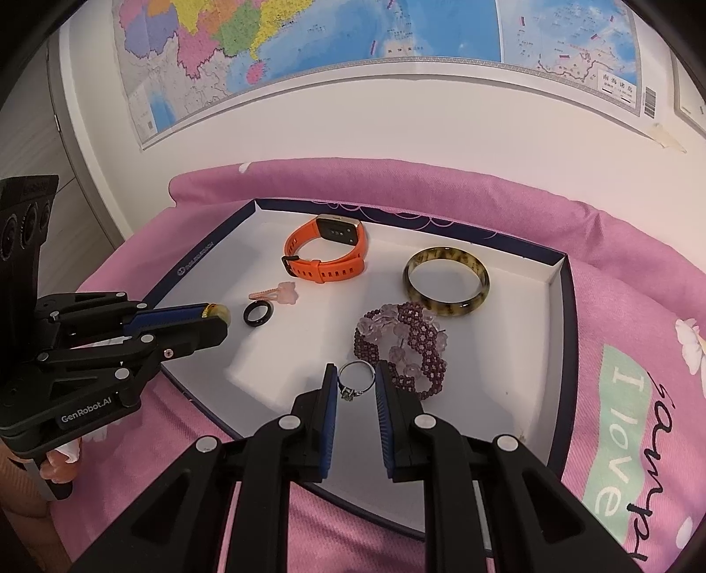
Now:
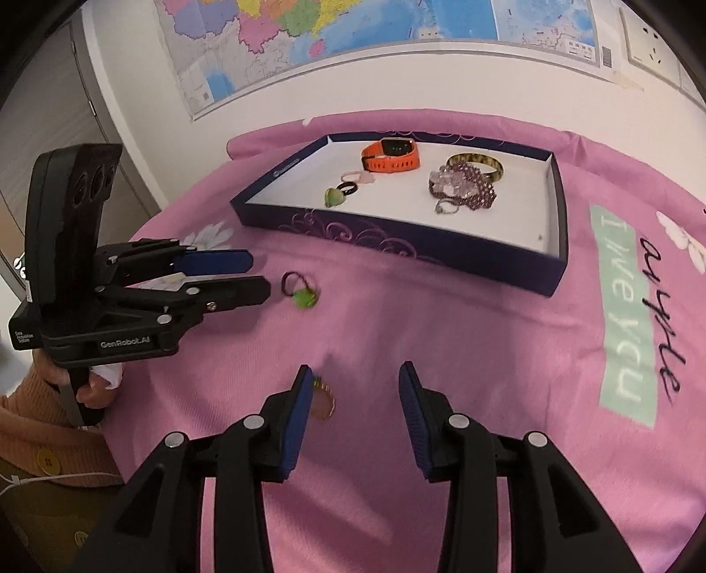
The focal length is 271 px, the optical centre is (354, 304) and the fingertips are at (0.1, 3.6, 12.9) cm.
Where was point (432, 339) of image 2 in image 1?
out of view
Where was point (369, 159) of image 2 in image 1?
[292, 262]
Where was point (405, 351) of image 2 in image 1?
out of view
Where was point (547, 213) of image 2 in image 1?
[544, 364]
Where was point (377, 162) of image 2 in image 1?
[302, 268]
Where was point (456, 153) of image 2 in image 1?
[423, 246]
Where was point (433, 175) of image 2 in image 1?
[363, 322]
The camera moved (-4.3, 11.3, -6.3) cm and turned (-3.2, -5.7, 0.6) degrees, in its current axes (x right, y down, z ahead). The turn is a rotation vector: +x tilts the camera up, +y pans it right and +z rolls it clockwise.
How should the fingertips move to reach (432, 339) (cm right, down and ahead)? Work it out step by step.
Match in image 1: out of view, so can't triangulate
Depth ≈ 13.9 cm
Right of the camera = (x - centre x) · depth / focal length = (432 - 354) · 13.9 / 271 = 4.0 cm
Down from the camera = (y - centre y) · depth / focal length = (339 - 304) · 13.9 / 271 = 1.8 cm
Offset = (right, down, depth) - fingertips = (4.0, 1.8, 13.9) - (0.1, 3.6, 12.9) = (3.9, -1.8, 1.0) cm
Between the fingers? maybe
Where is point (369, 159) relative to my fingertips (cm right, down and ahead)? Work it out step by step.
Match in image 1: (292, 262)
Lens distortion: too large to triangulate
Depth ≈ 26.1 cm
Right of the camera ≈ 1.6 cm
Down from the camera ≈ -15.6 cm
Offset = (right, down, depth) - fingertips = (1.6, -15.6, 26.1) - (0.1, 3.6, 12.9) = (1.5, -19.2, 13.2) cm
Between the fingers? no
